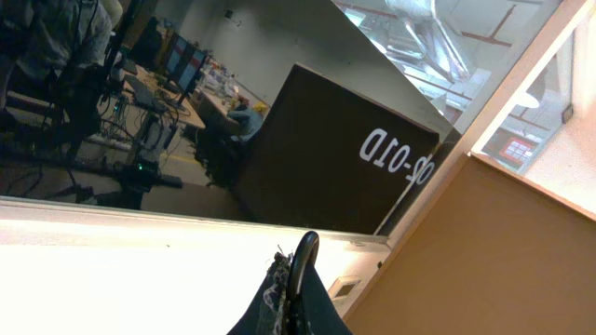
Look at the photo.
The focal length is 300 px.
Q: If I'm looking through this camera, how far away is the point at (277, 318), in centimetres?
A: 6.1 centimetres
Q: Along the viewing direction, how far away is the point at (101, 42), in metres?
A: 0.345 metres
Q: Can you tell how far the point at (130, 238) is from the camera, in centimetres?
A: 44.8 centimetres
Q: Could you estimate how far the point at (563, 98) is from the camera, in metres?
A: 1.195 metres
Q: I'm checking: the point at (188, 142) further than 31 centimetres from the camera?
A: yes
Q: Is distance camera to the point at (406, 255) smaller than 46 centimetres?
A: no
